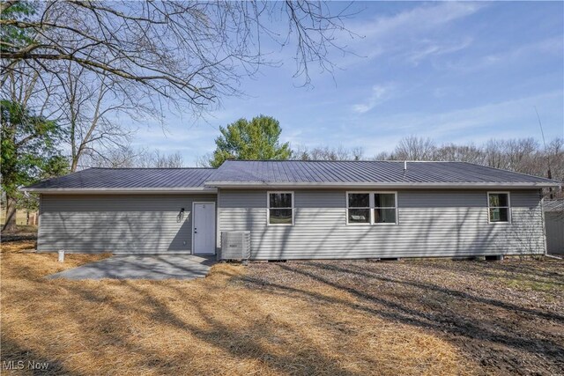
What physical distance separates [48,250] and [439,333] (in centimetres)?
1299

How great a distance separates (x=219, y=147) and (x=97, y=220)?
644 inches

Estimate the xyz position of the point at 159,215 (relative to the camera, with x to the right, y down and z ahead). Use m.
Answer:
(-4.62, 1.03, 11.56)

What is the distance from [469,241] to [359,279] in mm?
5911

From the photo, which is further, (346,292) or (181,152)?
(181,152)

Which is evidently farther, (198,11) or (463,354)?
(198,11)

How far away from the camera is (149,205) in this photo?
455 inches

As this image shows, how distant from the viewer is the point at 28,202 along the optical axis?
1994cm

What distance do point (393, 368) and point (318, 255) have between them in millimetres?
7238

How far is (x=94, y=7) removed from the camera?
15.6ft

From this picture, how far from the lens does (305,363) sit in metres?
3.07

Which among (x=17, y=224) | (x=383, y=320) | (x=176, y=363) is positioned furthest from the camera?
(x=17, y=224)

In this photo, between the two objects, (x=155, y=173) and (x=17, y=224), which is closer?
(x=155, y=173)

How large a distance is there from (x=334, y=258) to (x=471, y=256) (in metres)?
4.89

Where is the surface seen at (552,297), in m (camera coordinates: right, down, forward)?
(5.15, 2.07, 5.85)

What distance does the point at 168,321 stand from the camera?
4.20m

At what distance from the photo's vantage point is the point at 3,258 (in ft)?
31.2

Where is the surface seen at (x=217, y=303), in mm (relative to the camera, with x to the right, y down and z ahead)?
(-1082, 1928, 5145)

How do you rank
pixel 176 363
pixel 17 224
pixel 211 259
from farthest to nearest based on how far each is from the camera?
pixel 17 224, pixel 211 259, pixel 176 363

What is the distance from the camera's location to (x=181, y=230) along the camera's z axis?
11570 millimetres

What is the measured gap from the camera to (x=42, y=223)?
1141cm

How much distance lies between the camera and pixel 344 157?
39.8 metres

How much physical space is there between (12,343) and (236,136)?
23.5 metres
